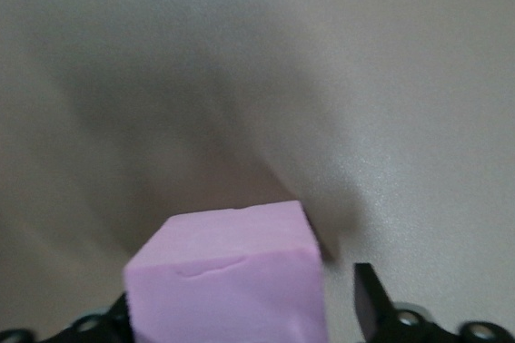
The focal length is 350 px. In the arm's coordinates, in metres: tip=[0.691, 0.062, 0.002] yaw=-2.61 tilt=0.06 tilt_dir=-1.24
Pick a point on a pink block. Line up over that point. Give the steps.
Pink block: at (232, 287)
Where the gripper would land: (259, 270)
Gap right in the image ≈ -0.005 m
Gap up in the image ≈ 0.021 m, ignoring height (the point only appears below the landing spot because of the viewpoint)
Image right, in the arm's axes = (cos(yaw), sin(yaw)) = (cos(-2.61), sin(-2.61)) = (-0.862, -0.507)
Image up, in the arm's axes = (-sin(yaw), cos(yaw)) = (0.507, -0.862)
Move = gap right · image right + gap up · image up = -0.005 · (-0.862, -0.507) + 0.021 · (0.507, -0.862) = (0.015, -0.016) m
New position = tip + move = (0.691, 0.062) + (0.015, -0.016) = (0.706, 0.046) m
Distance to move = √(0.015² + (-0.016)²) = 0.022 m
Lined up before the move (within 0.02 m)? 0.022 ≥ 0.02, so no
